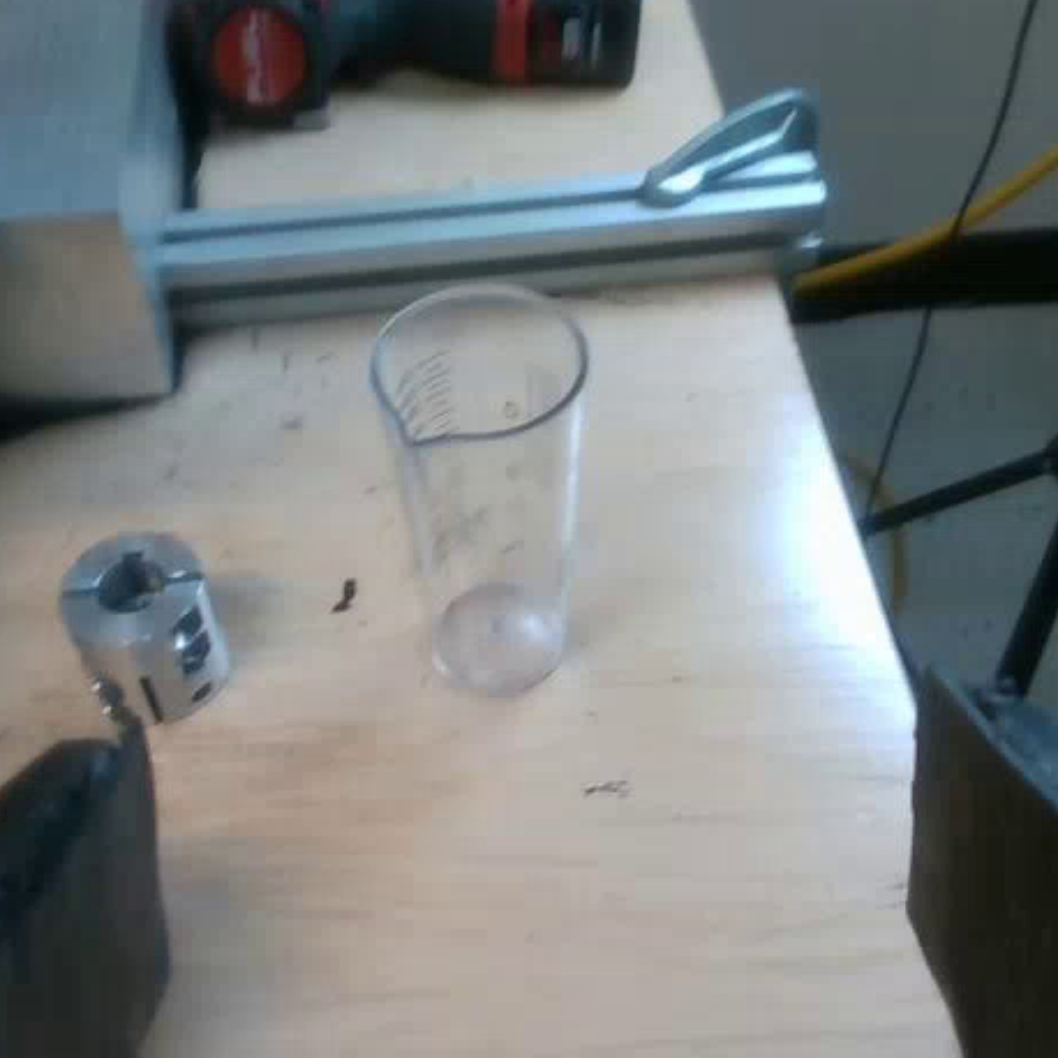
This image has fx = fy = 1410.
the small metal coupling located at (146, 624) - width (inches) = 1.5
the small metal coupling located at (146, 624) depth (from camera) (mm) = 394
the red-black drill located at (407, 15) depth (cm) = 61.9
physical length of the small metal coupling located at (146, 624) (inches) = 2.2
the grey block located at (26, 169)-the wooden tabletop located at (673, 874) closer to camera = wooden tabletop
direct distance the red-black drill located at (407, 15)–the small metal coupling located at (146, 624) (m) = 0.342
